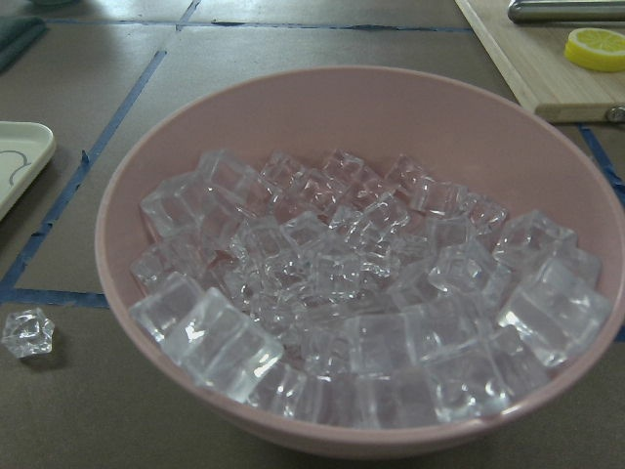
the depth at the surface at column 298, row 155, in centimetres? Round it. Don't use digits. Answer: Twenty-six centimetres
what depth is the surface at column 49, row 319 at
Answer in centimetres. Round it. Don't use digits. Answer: Twenty-five centimetres
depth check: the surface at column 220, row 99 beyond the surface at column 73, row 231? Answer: No
